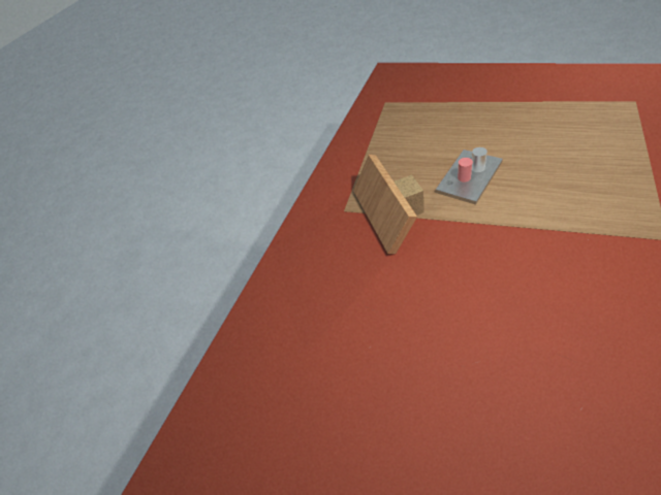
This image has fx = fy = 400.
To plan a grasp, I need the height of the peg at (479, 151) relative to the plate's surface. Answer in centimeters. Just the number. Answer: 3.4
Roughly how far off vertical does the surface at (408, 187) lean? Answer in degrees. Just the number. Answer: 90
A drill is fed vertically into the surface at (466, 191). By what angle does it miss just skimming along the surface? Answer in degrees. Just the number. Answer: 89
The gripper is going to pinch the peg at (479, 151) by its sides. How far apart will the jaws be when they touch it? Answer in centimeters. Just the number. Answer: 2.3
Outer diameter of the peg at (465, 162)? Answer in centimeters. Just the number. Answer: 2.1
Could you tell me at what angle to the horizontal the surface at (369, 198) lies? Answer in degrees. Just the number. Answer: 60
